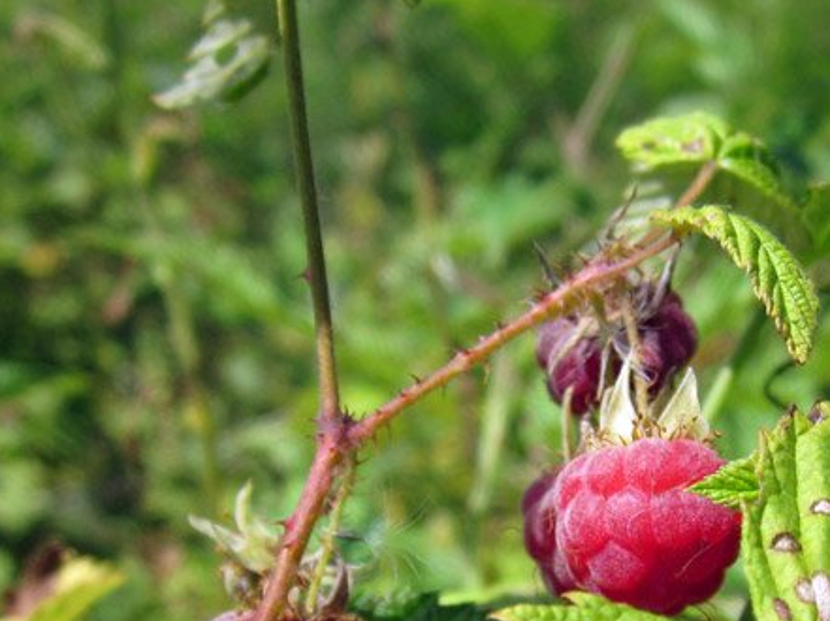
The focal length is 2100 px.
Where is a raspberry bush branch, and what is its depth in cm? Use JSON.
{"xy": [322, 480], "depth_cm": 15.7}
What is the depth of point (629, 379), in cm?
17.4
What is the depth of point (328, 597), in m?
0.177
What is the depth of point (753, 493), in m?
0.162
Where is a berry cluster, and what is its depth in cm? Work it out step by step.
Pixel: (631, 469)
Edge pixels: (631, 296), (642, 608)
Size in pixels = √((642 - 631)² + (608 - 296)²) = 312 px
Real size ≈ 2.5 cm
Depth = focal length × real size / size in pixels = 2100 × 2.5 / 312 = 16.8 cm
